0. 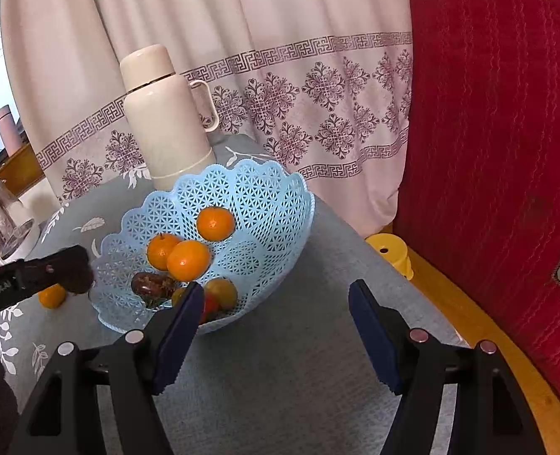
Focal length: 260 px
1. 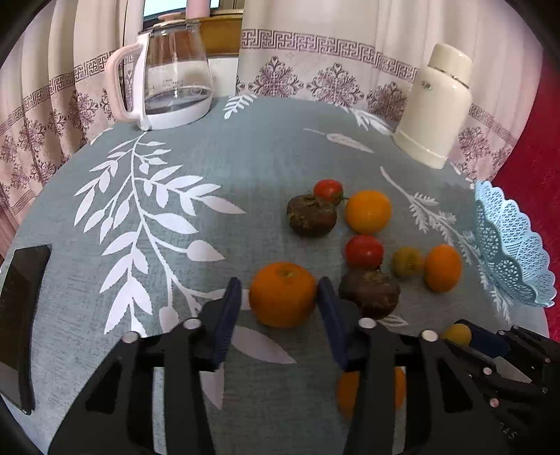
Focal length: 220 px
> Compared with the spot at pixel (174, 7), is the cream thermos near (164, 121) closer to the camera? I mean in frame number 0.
Yes
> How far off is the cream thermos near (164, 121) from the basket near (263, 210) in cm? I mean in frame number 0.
Best guess: 23.1 cm.
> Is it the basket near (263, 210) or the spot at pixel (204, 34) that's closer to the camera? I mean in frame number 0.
The closer one is the basket near (263, 210).
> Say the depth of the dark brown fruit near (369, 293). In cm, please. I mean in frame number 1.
The depth is 11.4 cm.
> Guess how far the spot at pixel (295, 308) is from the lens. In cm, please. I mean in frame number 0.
It's roughly 18.2 cm from the lens.
